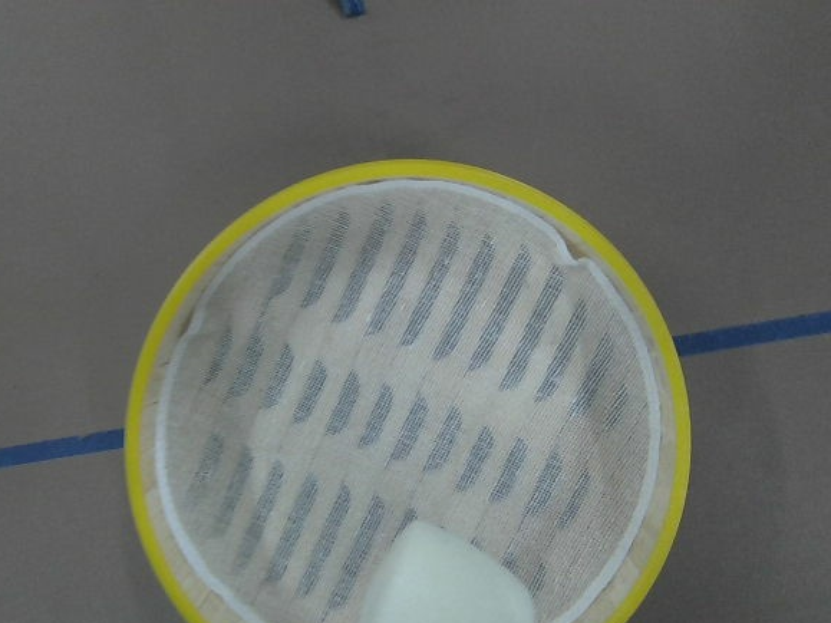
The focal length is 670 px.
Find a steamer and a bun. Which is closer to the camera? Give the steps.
Steamer: at (142, 417), depth ≈ 27.7 cm
Bun: at (449, 609), depth ≈ 16.0 cm
Depths: 16.0 < 27.7
Closer to the camera: bun
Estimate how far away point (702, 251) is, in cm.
30.3
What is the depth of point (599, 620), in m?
0.28
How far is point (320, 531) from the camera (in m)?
0.30
